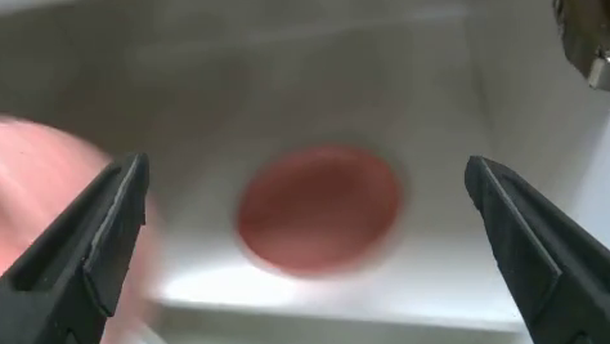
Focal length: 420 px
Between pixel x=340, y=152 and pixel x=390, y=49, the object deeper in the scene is pixel x=390, y=49.
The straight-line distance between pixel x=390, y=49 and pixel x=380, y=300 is 0.410 metres.
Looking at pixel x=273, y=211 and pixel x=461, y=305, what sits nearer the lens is pixel x=461, y=305.
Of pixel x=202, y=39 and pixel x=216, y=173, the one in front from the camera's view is pixel x=216, y=173.
